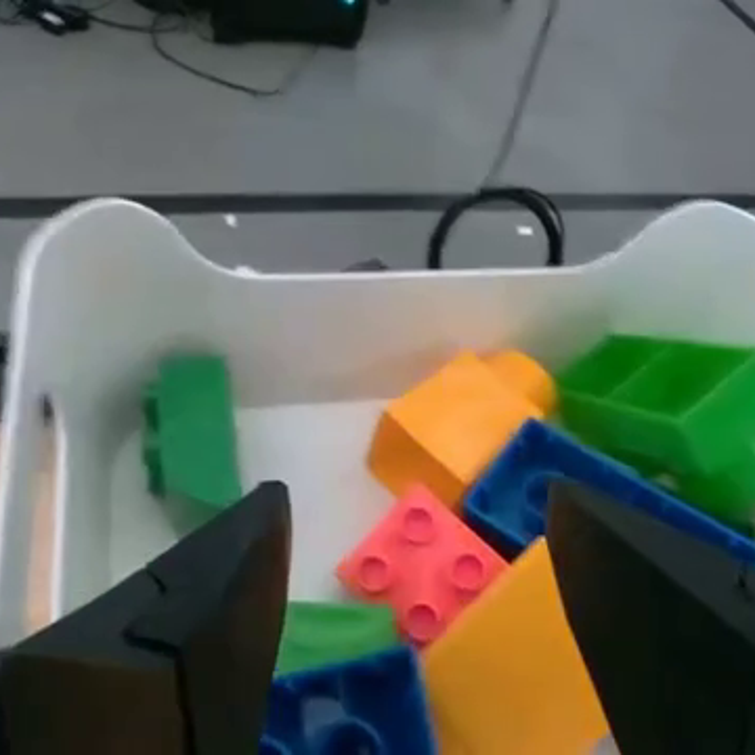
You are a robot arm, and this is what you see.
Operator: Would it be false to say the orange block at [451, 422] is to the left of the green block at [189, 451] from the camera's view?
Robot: yes
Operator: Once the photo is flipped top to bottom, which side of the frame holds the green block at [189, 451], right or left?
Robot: left
